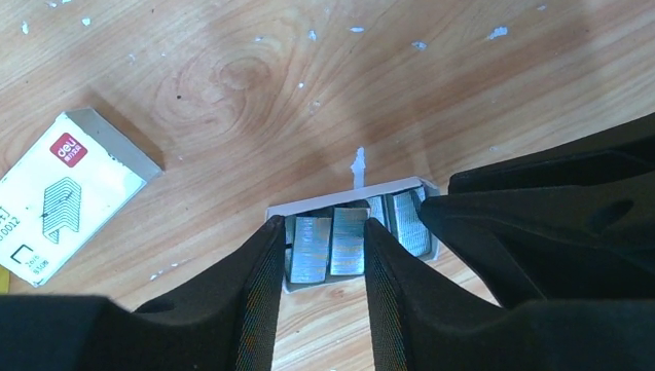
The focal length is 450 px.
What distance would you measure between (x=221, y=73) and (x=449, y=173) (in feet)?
0.286

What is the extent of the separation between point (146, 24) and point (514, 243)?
4.80 inches

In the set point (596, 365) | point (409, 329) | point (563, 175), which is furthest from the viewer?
point (563, 175)

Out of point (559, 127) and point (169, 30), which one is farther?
point (559, 127)

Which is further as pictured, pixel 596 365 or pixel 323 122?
pixel 323 122

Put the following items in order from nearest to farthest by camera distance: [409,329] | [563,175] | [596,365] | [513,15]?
[596,365] < [409,329] < [563,175] < [513,15]

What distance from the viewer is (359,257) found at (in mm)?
155

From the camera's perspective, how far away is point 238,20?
0.441ft

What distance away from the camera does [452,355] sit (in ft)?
0.158

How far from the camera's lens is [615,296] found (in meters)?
0.090

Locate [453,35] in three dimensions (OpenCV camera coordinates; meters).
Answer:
(0.041, -0.049, 0.143)

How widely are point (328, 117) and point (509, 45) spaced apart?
0.065 meters

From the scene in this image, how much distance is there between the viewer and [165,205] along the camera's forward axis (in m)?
0.157

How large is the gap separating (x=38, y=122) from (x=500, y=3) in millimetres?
153

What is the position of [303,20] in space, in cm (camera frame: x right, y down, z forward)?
(-0.7, -5.1, 13.6)

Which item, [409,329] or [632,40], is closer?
[409,329]

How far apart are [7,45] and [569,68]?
0.181 meters

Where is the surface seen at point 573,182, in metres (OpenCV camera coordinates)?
(0.062, -0.001, 0.112)

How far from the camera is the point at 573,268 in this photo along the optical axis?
0.317 feet

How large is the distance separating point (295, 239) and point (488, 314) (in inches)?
3.43

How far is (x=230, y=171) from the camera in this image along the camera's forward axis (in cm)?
15.4

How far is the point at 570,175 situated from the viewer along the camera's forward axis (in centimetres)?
11.2

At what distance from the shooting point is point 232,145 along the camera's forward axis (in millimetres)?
150
